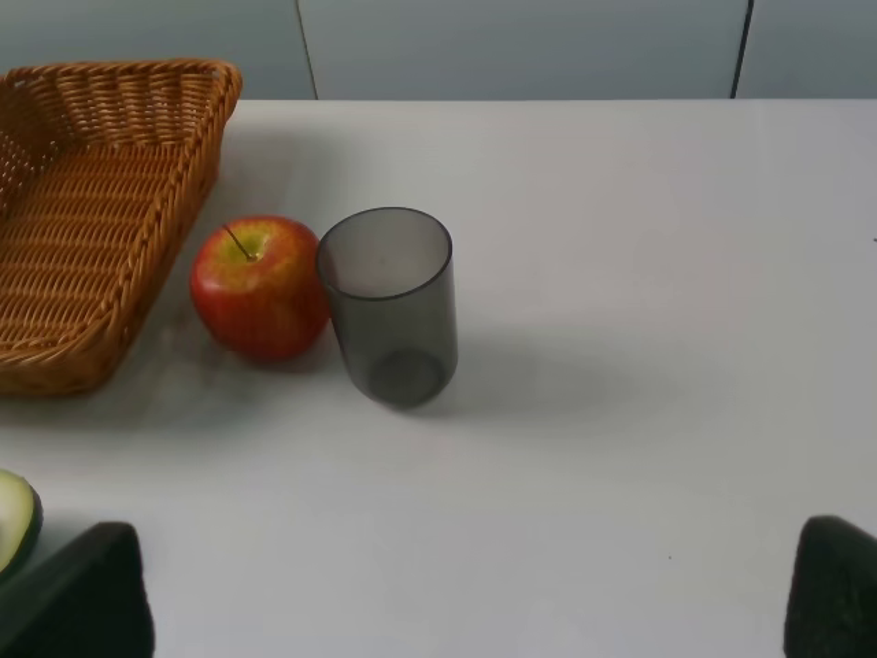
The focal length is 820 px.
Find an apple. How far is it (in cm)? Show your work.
Location: (262, 287)
Endpoints: (245, 218), (269, 362)
Span in the image = sqrt((269 - 245)^2 + (362 - 218)^2) = 146 px
Actual span ≈ 8.3 cm
Depth = focal length * actual span / span in the image = 820 * 8.3 / 146 = 46.6 cm
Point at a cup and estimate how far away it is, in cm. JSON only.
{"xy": [387, 306], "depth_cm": 38.7}
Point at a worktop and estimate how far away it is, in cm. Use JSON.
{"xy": [658, 274], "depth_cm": 51.3}
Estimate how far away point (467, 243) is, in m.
0.55
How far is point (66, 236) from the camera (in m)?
0.56
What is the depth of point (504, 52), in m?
0.77
